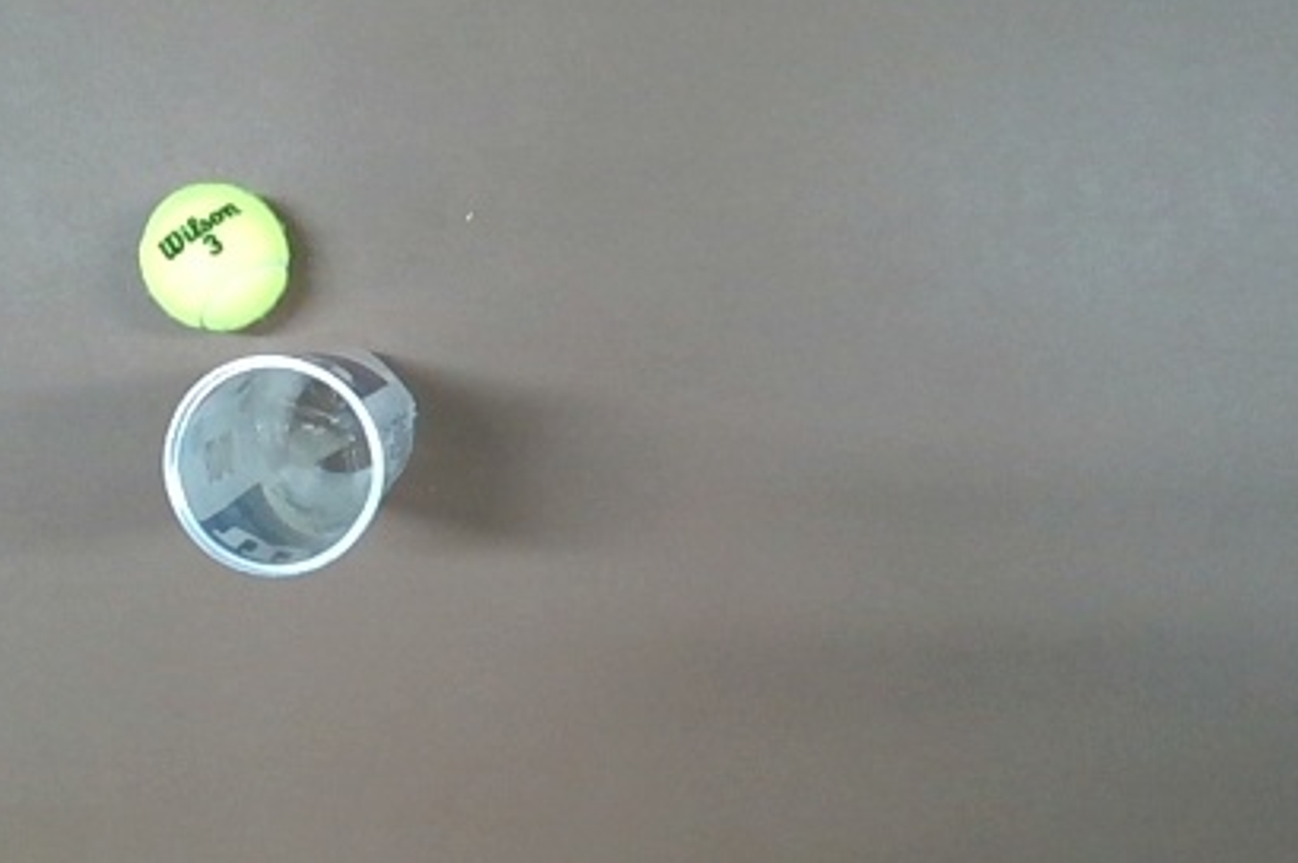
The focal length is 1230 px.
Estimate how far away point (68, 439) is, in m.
0.64
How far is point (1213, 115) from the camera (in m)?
0.60
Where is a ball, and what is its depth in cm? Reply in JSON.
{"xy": [217, 249], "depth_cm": 55.7}
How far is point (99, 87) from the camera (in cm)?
60.5
